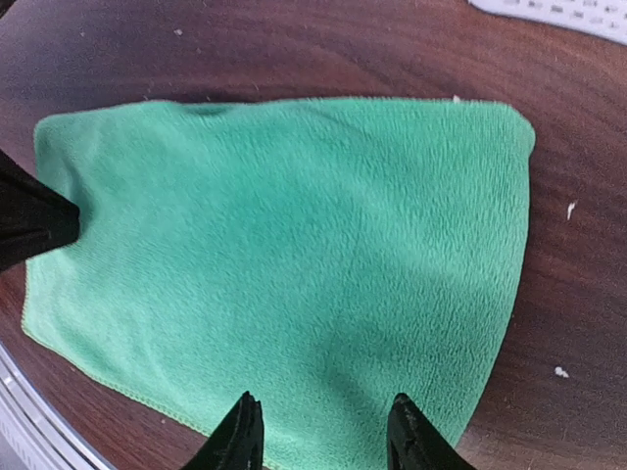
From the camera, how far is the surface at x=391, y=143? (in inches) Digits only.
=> 4.5
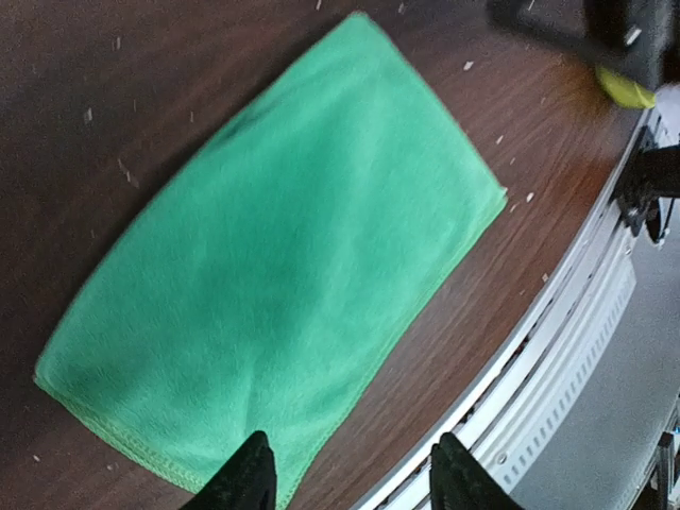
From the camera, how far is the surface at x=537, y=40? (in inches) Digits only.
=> 4.7
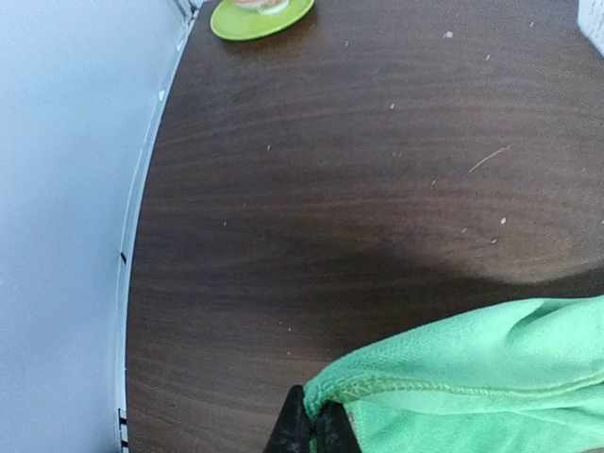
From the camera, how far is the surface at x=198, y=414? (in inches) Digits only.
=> 9.8
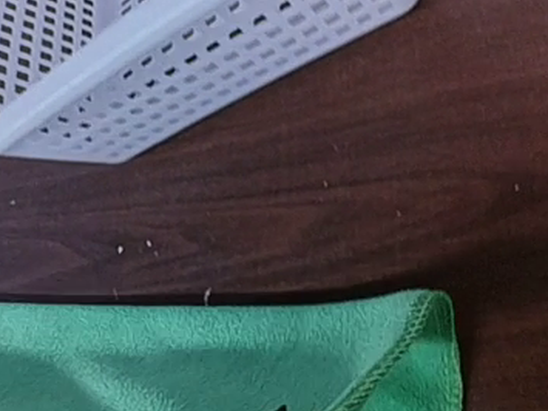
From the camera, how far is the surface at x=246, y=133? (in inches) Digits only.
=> 9.9
